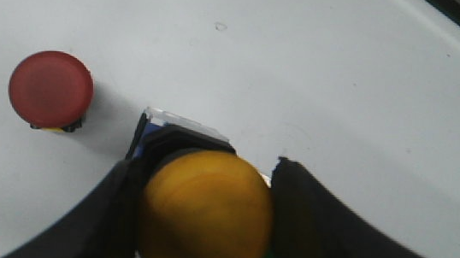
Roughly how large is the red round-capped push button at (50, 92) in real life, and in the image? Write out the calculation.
Physical size ≈ 3.8 cm
Endpoints: (47, 129), (54, 51)
Size in the image = √((54 − 47)² + (129 − 51)²) = 78 px
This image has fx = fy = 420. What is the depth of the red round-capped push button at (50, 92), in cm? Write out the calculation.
Depth = focal length × physical size ÷ size in the image = 420 × 3.8 ÷ 78 = 20.5 cm
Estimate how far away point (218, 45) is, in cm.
30.5
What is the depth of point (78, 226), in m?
0.084
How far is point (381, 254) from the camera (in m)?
0.075
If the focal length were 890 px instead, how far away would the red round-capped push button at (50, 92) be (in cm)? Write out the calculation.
Depth = focal length × physical size ÷ size in the image = 890 × 3.8 ÷ 78 = 43.4 cm
